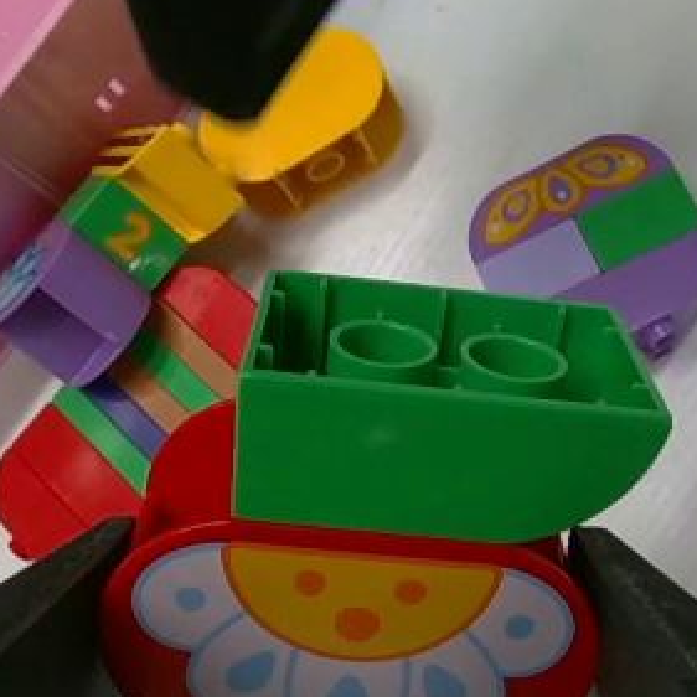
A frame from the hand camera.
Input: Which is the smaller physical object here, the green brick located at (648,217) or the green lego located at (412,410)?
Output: the green brick
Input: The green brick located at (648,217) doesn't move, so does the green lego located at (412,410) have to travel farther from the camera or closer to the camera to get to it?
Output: farther
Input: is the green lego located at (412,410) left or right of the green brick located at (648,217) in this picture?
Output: left
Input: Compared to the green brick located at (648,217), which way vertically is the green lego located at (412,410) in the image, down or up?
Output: down
